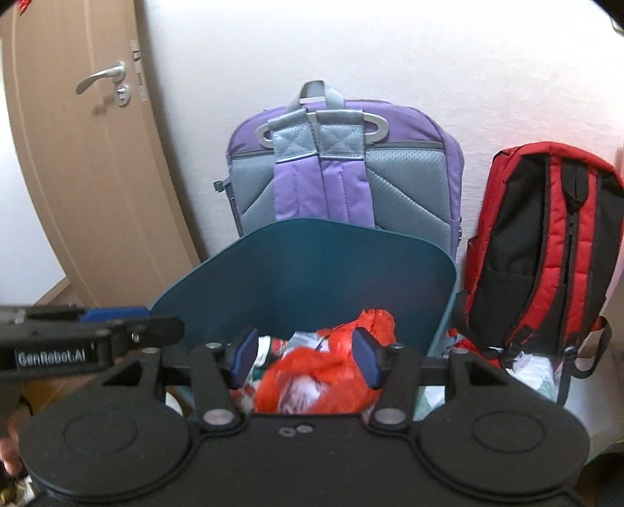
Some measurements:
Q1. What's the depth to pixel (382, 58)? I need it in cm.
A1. Approx. 37.1 cm

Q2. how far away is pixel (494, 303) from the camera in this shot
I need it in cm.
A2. Approx. 38.6 cm

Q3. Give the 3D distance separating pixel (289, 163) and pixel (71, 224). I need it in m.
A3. Approx. 0.934 m

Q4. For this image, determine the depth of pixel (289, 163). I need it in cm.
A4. Approx. 30.8 cm

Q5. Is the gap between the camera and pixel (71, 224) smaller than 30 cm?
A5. No

